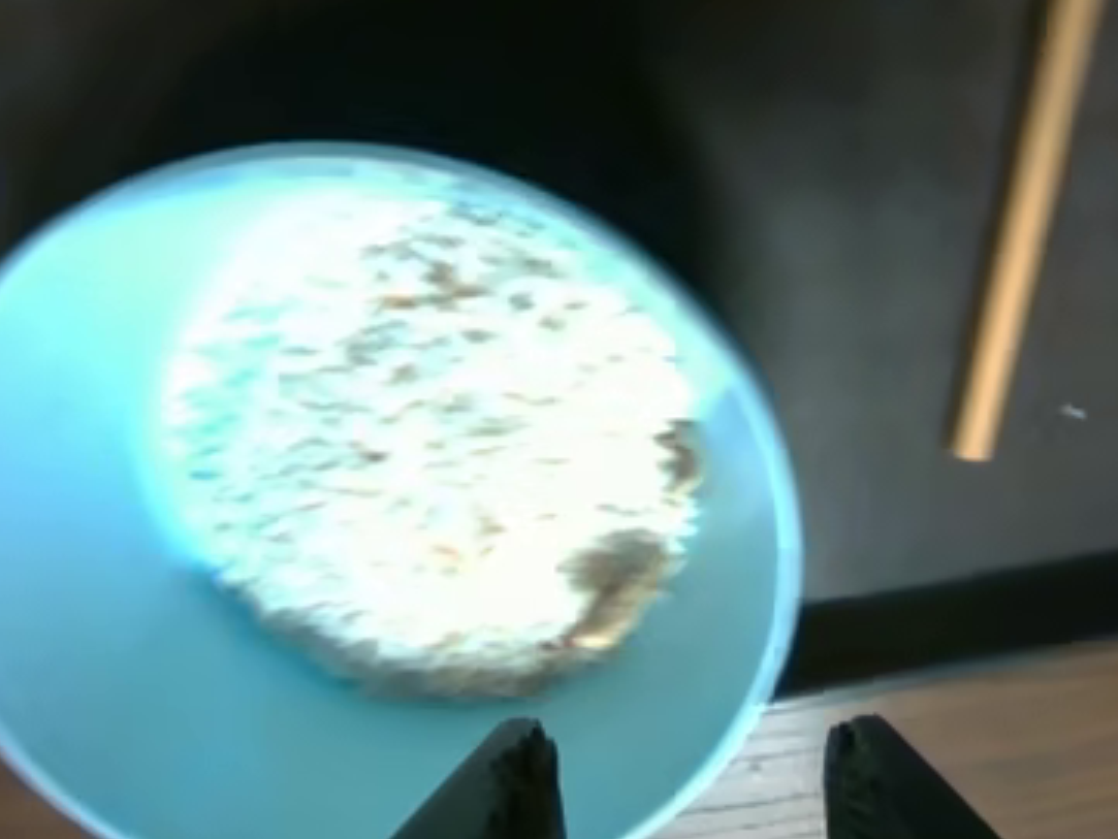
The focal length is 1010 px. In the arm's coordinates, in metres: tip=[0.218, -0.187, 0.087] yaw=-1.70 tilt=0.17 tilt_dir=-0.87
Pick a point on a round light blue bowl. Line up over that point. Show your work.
Round light blue bowl: pixel (218, 756)
Going straight down, the gripper lands at: (624, 452)
Gap right in the image ~ -0.069 m
Gap up in the image ~ -0.045 m
Image right, in the arm's axes = (cos(yaw), sin(yaw)) = (cos(-1.70), sin(-1.70)) = (-0.129, -0.992)
Image up, in the arm's axes = (-sin(yaw), cos(yaw)) = (0.992, -0.129)
Move = gap right * image right + gap up * image up = -0.069 * (-0.129, -0.992) + (-0.045) * (0.992, -0.129) = (-0.036, 0.074) m
New position = tip + move = (0.218, -0.187) + (-0.036, 0.074) = (0.182, -0.113) m
Length of the move = sqrt((-0.036)**2 + 0.074**2) = 0.082 m
Already lined up (within 0.02 m)? 0.082 >= 0.02, so no
